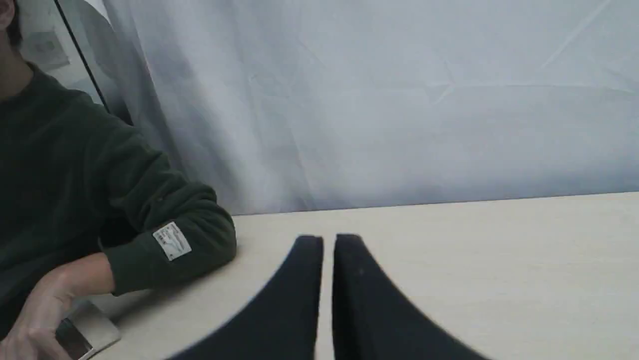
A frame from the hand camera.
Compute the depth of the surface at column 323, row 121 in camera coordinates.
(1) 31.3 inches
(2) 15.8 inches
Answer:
(1) 31.3 inches
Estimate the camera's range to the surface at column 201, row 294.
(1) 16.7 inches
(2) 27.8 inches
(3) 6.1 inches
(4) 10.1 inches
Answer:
(2) 27.8 inches
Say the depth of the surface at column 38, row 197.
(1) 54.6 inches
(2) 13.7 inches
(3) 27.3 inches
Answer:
(3) 27.3 inches
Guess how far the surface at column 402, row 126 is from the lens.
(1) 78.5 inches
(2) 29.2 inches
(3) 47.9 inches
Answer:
(2) 29.2 inches
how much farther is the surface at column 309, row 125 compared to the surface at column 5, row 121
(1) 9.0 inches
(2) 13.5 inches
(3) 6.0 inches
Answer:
(3) 6.0 inches
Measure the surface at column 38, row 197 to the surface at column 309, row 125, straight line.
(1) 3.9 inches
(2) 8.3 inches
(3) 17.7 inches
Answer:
(3) 17.7 inches
